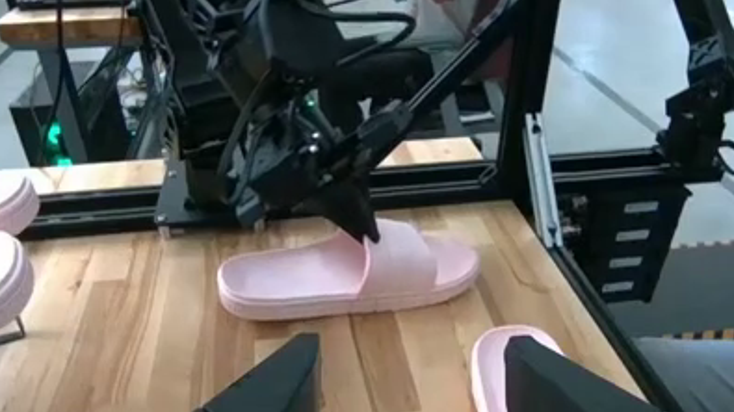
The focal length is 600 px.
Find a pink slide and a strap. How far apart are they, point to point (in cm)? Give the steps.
Pink slide: pixel (331, 277), depth ≈ 58.6 cm
Strap: pixel (402, 258), depth ≈ 57.0 cm
Offset in the image plane ≈ 7.0 cm
Depth offset = 58.6 - 57.0 = 1.6 cm
Distance = √(offset in the image plane² + depth offset²) = √(7.0² + 1.6²) = 7.2 cm
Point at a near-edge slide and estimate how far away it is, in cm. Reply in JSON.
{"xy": [487, 366], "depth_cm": 48.9}
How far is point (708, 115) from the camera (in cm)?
73.6
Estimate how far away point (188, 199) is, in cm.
71.3
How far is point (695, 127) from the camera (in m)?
0.751
